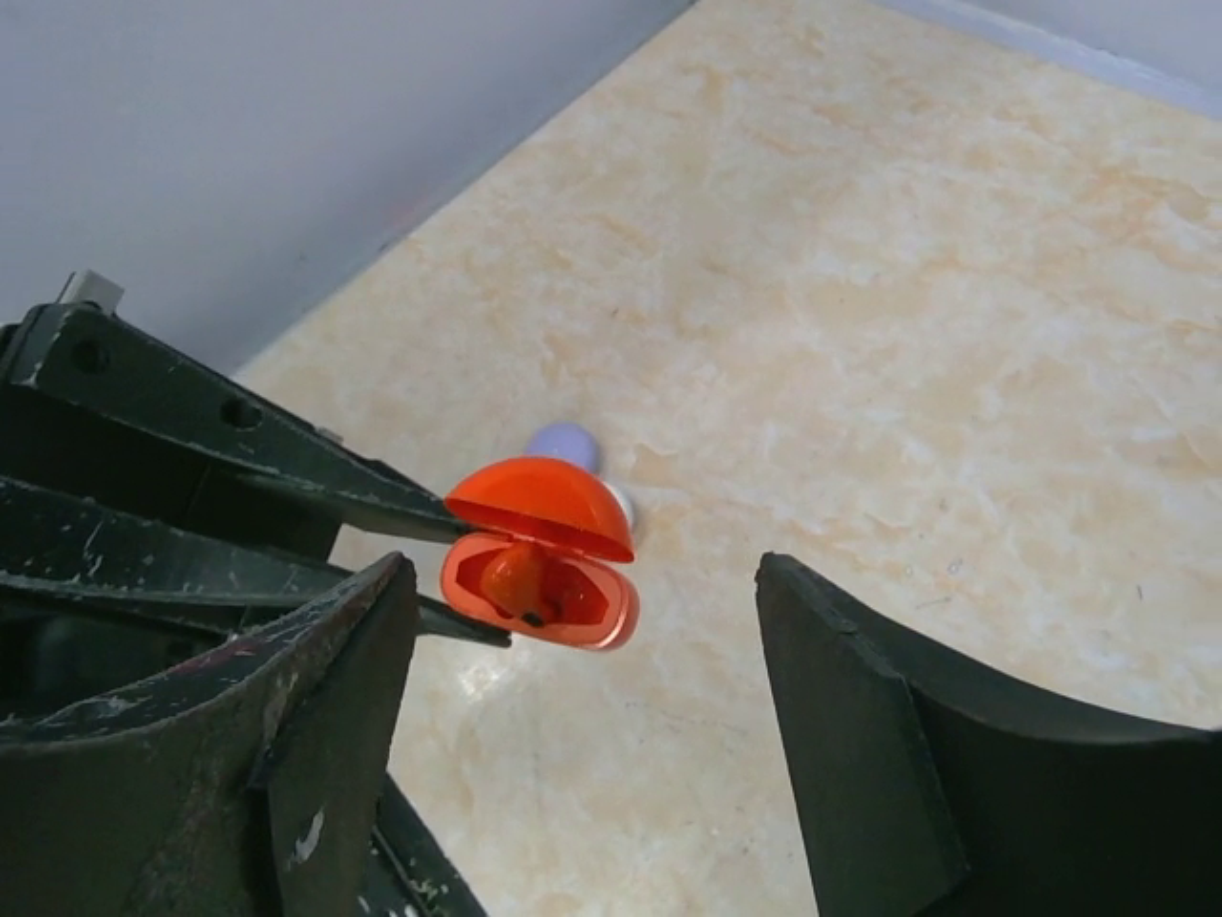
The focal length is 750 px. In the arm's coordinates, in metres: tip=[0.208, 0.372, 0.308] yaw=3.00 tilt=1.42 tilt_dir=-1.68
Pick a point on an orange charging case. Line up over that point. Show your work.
Orange charging case: pixel (531, 577)
Going straight down, the gripper lands at: (614, 608)
Error right in the picture ~ -0.019 m
Error up in the picture ~ 0.008 m
Picture right, in the arm's axes = (cos(yaw), sin(yaw)) = (cos(3.00), sin(3.00)) = (-0.990, 0.141)
Picture up, in the arm's axes = (-sin(yaw), cos(yaw)) = (-0.141, -0.990)
Move = error right * picture right + error up * picture up = -0.019 * (-0.990, 0.141) + 0.008 * (-0.141, -0.990) = (0.018, -0.011) m
Target = tip + move = (0.208, 0.372) + (0.018, -0.011) = (0.226, 0.361) m
Distance to move = sqrt(0.018**2 + (-0.011)**2) = 0.021 m
Already lined up (within 0.02 m)? 0.021 >= 0.02, so no
